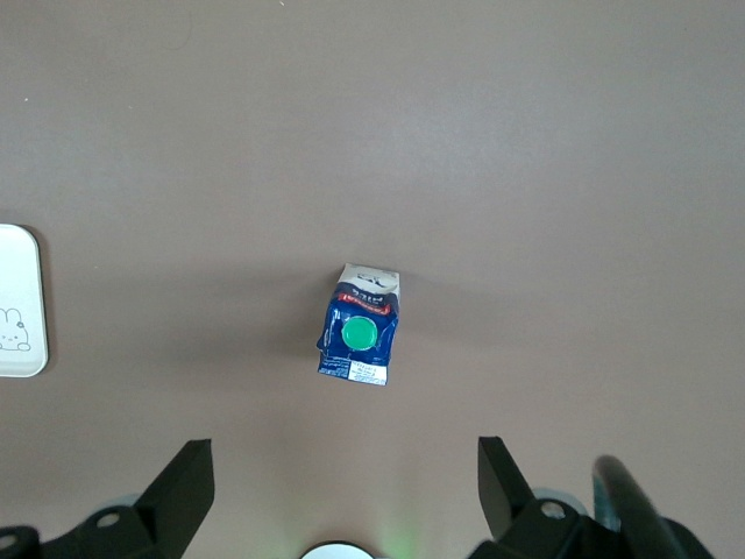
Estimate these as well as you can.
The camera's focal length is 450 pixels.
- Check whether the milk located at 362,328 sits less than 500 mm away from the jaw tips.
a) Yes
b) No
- a
